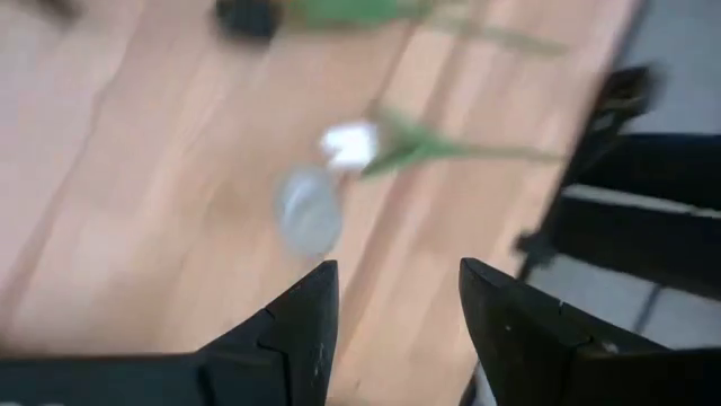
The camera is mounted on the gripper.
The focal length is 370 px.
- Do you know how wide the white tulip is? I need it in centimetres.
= 5.1
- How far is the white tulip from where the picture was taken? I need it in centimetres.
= 32.2
